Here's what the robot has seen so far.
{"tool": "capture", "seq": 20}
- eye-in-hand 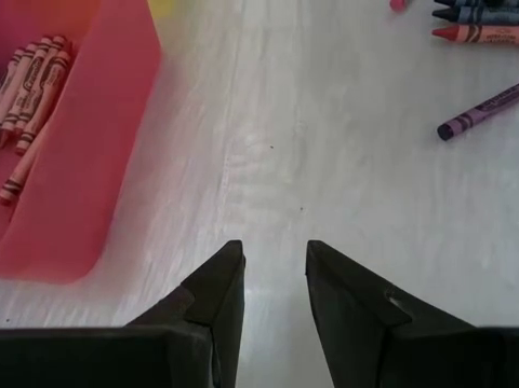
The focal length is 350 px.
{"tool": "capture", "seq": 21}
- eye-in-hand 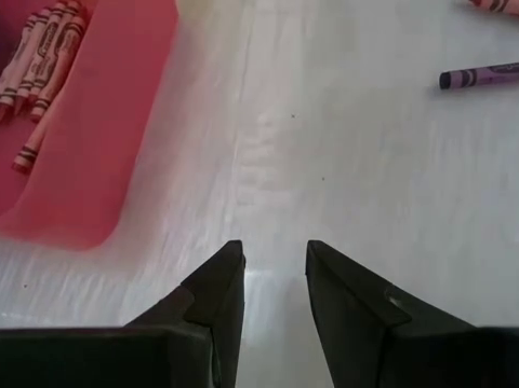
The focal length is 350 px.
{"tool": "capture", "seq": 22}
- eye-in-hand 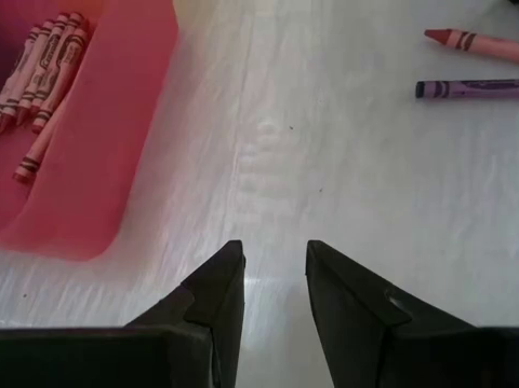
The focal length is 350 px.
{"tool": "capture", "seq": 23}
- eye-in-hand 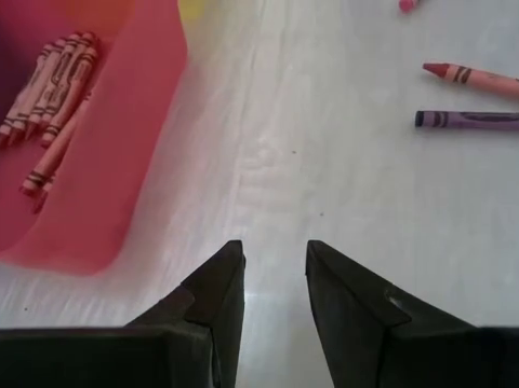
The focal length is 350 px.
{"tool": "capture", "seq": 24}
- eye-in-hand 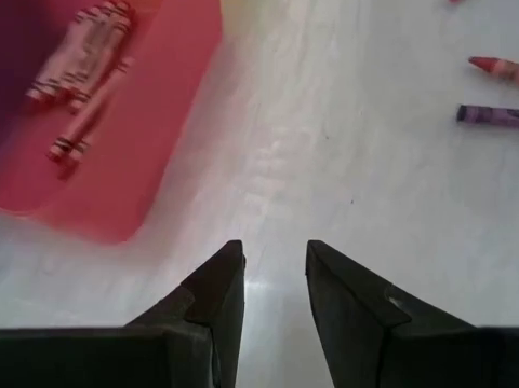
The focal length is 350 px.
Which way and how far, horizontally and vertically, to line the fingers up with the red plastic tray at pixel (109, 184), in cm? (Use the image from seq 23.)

7 to the left, 1 up

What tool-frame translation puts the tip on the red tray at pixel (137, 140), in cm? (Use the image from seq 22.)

7 to the left, 2 up, 9 forward

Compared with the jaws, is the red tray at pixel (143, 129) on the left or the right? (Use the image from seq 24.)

left

